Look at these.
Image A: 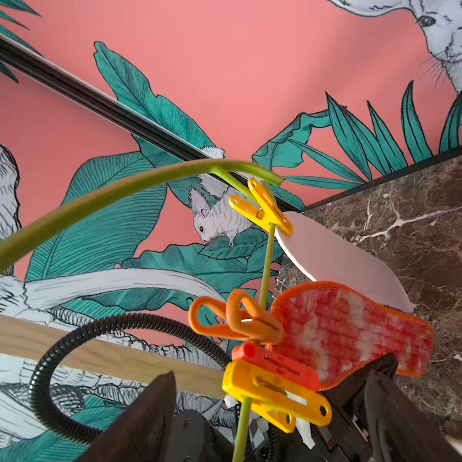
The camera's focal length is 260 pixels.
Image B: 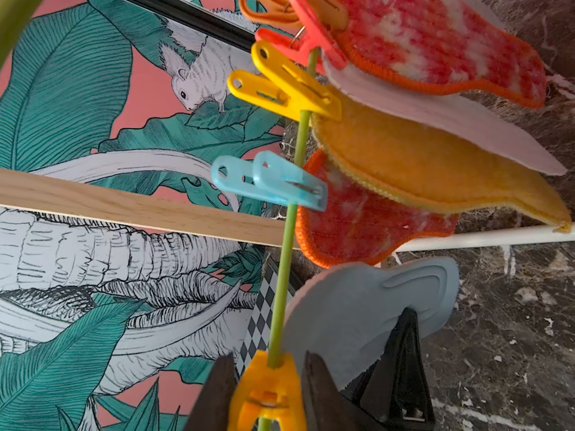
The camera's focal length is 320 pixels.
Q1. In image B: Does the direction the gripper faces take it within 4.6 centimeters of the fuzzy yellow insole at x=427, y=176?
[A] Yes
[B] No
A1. [B]

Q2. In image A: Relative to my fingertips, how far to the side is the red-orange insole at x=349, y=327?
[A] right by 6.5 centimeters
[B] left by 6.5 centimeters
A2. [A]

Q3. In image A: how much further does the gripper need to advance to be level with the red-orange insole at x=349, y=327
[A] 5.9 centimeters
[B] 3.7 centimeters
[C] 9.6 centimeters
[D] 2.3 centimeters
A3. [C]

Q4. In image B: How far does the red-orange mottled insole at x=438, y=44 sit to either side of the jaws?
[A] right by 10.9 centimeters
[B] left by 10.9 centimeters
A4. [A]

